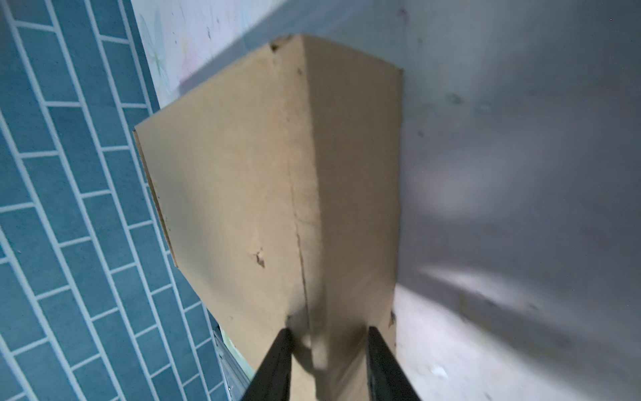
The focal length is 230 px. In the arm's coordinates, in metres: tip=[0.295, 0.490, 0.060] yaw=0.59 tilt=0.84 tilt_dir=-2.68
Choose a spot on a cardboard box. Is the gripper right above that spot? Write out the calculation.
Cardboard box: at (270, 153)
Going straight down, the gripper lands at: (323, 339)
Error right in the picture ≈ -0.012 m
Error up in the picture ≈ 0.072 m
Picture right, in the arm's axes = (cos(yaw), sin(yaw)) = (cos(0.59), sin(0.59)) = (0.831, 0.556)
Picture up, in the arm's axes = (-sin(yaw), cos(yaw)) = (-0.556, 0.831)
Move = error right × picture right + error up × picture up = -0.012 × (0.831, 0.556) + 0.072 × (-0.556, 0.831) = (-0.050, 0.053) m
Goal = tip + move = (0.295, 0.490) + (-0.050, 0.053) = (0.245, 0.543) m
Length of the move = √((-0.050)² + 0.053²) = 0.073 m
Lined up (within 0.02 m)? 0.073 ≥ 0.02, so no
